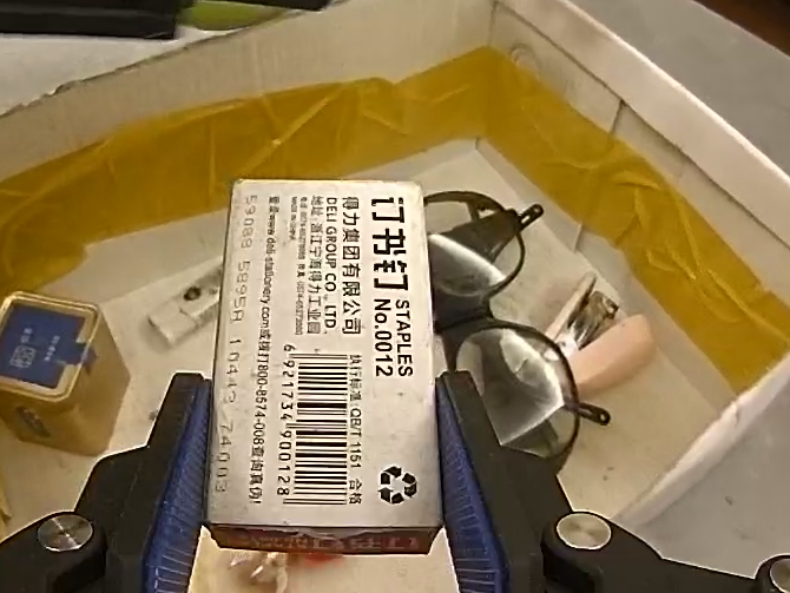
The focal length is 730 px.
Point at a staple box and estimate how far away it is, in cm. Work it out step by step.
Position in the image: (321, 357)
Edge pixels: (213, 364), (434, 368)
Apparent span = sqrt((434 - 213)**2 + (368 - 364)**2) = 221 px
Actual span ~ 3.7 cm
Distance from the camera = focal length * actual span / apparent span = 730 * 3.7 / 221 = 12.2 cm
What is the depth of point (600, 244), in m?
0.335
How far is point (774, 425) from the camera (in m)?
0.281
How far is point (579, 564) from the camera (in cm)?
7.0
